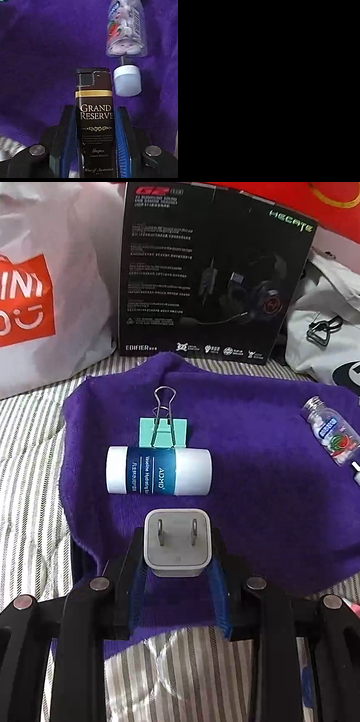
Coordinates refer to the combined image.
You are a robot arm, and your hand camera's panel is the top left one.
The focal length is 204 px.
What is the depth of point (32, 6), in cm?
24.9
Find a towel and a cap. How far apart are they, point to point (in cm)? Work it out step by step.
Towel: pixel (32, 50), depth ≈ 21.7 cm
Cap: pixel (126, 80), depth ≈ 17.0 cm
Gap across the image ≈ 10.0 cm
Depth gap = 21.7 - 17.0 = 4.7 cm
Distance = sqrt(gap across the image^2 + depth gap^2) = sqrt(10.0^2 + 4.7^2) = 11.0 cm
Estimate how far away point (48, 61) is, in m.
0.21
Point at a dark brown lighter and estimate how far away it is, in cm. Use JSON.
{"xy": [95, 119], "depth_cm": 11.4}
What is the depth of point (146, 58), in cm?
19.8
